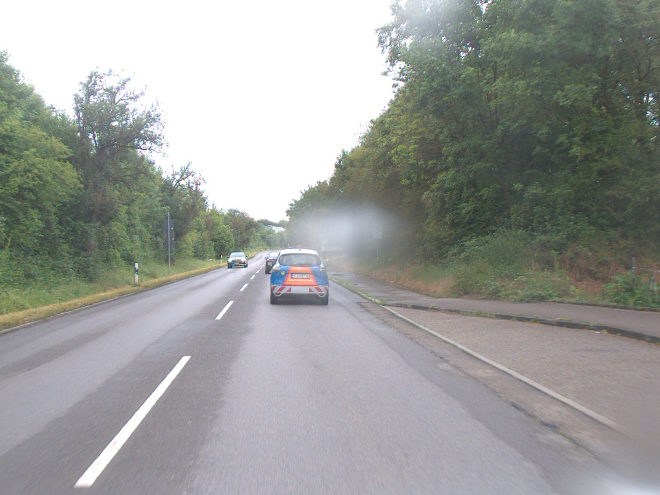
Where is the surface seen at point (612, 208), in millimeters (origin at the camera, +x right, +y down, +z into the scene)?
(8414, -1097, 22527)

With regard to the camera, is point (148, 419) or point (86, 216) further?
point (86, 216)

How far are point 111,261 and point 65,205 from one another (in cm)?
984

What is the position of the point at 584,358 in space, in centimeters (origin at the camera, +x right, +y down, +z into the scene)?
(358, 149, 1059)

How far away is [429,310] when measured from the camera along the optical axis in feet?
63.2

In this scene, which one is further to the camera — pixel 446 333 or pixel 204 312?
pixel 204 312

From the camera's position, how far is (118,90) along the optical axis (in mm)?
33656

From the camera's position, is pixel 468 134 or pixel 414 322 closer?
pixel 414 322

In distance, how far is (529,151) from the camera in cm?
2688

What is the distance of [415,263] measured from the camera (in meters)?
35.2

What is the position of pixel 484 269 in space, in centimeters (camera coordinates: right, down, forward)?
(463, 64, 2249)

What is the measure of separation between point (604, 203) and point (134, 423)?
64.2ft

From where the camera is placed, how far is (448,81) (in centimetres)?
2357

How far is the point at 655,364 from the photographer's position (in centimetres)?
986

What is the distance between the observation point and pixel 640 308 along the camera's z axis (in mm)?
16050

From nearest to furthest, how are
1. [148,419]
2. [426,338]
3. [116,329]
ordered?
[148,419], [426,338], [116,329]

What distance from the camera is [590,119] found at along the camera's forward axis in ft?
72.6

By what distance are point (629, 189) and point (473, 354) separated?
43.1ft

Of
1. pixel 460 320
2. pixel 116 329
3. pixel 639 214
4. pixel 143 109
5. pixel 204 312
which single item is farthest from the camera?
pixel 143 109

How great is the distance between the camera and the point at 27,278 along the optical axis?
86.2 ft

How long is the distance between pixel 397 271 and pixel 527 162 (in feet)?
23.9

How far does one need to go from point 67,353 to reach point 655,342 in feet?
30.6

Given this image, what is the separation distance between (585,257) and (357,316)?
7.80 metres
